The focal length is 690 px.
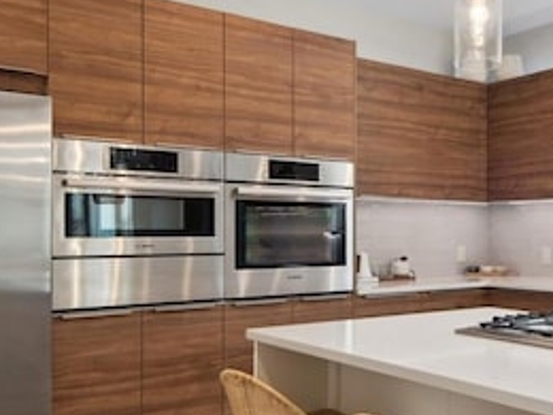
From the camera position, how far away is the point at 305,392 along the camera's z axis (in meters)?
2.37

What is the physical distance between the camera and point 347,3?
4514 mm

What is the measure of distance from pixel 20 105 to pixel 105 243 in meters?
0.66

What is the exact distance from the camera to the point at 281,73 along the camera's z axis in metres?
3.74

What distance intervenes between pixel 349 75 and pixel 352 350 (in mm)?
2397

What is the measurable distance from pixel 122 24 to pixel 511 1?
2.35 m

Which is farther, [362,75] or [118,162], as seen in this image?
[362,75]

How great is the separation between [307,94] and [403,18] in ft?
4.40

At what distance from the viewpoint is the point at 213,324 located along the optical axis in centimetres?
348

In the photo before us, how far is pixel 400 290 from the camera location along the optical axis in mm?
3890

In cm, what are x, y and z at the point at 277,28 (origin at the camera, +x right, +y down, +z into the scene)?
(3, -93, 375)

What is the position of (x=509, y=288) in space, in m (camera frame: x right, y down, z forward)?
(1.41, 0.49, 4.00)

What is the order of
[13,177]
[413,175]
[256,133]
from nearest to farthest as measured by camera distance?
[13,177] < [256,133] < [413,175]

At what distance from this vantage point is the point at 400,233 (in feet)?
15.2

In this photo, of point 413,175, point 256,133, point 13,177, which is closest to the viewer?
point 13,177

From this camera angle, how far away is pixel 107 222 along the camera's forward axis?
10.9ft

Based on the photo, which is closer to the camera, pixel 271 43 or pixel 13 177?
pixel 13 177

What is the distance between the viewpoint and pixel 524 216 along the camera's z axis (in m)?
4.73

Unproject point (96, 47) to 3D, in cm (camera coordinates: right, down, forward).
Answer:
(-75, -70, 333)

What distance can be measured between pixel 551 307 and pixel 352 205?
4.20 feet

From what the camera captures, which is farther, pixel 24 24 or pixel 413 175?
pixel 413 175

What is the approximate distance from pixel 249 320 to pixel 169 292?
426 mm

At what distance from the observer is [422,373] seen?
1.53 metres
